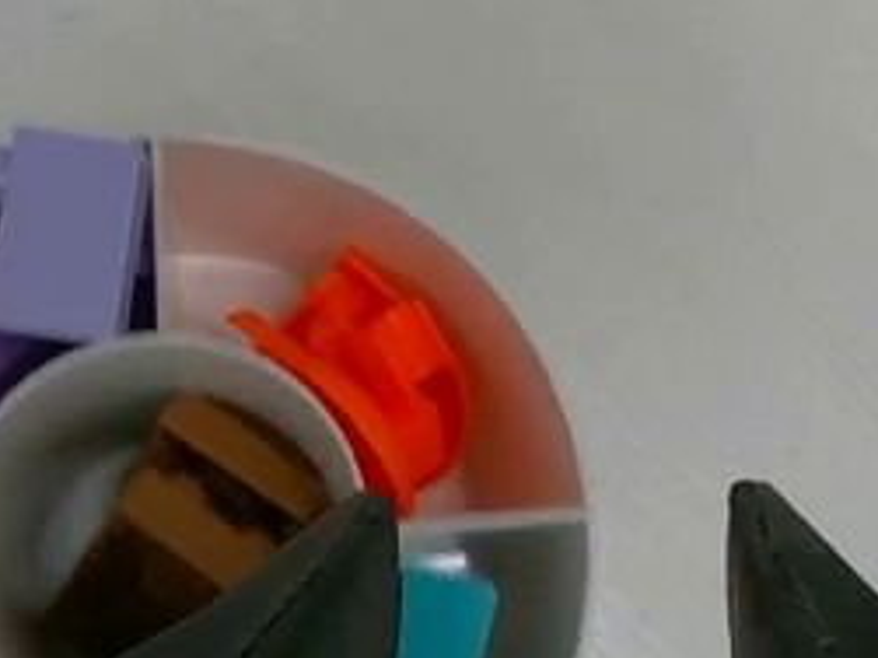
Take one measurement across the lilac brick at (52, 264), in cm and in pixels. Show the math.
Physical size ≈ 3.2 cm
Opposite edges: (41, 338), (72, 134)
Size in pixels = sqrt((72 - 41)^2 + (338 - 134)^2) = 206 px
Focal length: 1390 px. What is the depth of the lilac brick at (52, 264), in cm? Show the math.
Depth = focal length * physical size / size in pixels = 1390 * 3.2 / 206 = 21.6 cm
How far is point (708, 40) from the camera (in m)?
0.391
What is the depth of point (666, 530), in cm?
35.5
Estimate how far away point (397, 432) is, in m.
0.270
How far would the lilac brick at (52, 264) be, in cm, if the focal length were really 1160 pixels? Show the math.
Depth = focal length * physical size / size in pixels = 1160 * 3.2 / 206 = 18.0 cm
